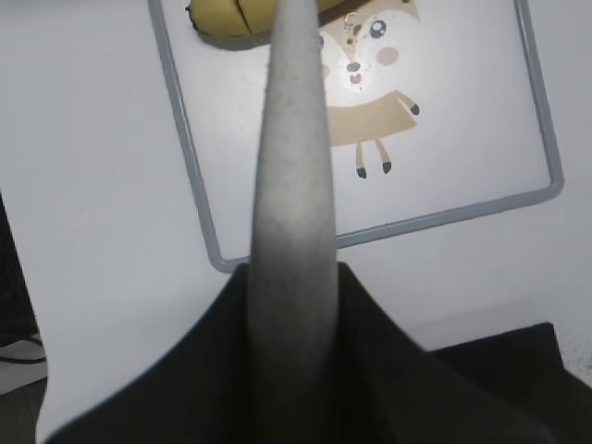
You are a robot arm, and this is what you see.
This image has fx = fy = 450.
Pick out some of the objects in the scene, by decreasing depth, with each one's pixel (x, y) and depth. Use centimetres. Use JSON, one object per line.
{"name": "white board with gray frame", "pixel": [438, 111], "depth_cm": 27.8}
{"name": "yellow banana", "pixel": [216, 18], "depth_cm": 25.4}

